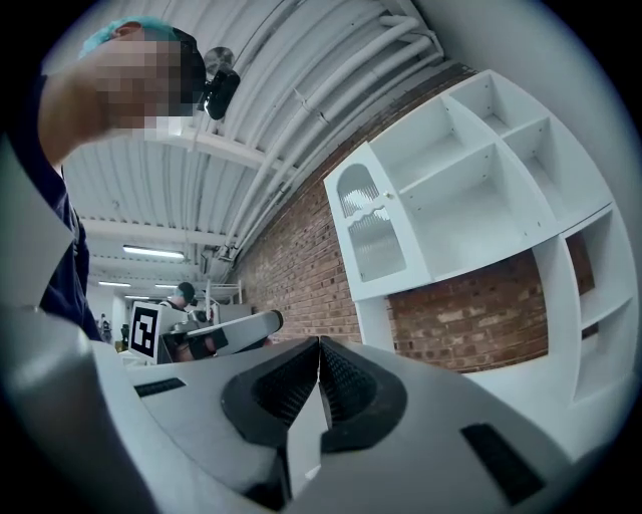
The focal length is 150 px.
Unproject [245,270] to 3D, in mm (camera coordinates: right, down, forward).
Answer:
(-1477, 208, 2705)

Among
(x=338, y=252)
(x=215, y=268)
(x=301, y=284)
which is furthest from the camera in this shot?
(x=215, y=268)

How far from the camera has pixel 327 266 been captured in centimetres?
114.8

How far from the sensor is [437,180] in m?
0.417

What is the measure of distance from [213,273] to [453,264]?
4.708 m

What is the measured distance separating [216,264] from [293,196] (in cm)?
277.9

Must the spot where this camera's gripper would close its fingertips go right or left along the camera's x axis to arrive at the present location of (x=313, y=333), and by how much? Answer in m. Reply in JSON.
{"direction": "left", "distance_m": 0.072}

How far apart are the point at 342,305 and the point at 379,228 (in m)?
0.617

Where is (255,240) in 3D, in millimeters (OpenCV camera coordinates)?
(-1136, -324, 2420)

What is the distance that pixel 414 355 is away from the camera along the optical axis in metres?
0.637

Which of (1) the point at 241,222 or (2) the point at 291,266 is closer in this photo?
(2) the point at 291,266

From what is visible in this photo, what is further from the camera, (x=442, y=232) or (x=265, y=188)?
(x=265, y=188)

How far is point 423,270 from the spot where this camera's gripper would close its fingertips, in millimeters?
424

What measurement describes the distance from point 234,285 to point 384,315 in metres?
2.849

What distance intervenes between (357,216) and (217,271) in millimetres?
4167

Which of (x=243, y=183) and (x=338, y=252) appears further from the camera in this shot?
(x=243, y=183)

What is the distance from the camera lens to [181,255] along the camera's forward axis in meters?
2.232

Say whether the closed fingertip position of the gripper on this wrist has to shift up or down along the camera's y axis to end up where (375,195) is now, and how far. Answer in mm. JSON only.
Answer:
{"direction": "up", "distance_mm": 308}

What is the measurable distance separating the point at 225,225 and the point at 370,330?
112.51 inches

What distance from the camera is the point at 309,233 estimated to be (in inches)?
52.91

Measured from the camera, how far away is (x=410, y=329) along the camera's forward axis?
67.5cm

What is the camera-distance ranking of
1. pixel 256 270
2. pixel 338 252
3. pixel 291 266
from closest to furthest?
pixel 338 252 → pixel 291 266 → pixel 256 270

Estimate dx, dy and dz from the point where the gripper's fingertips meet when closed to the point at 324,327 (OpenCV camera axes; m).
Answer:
(0.020, 0.479, 1.018)

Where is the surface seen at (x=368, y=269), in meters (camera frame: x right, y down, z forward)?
(0.181, 0.039, 0.584)

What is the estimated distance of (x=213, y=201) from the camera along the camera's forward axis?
1.846 m

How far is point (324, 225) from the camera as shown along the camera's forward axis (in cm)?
121.1

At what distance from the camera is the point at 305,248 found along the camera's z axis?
1374 millimetres
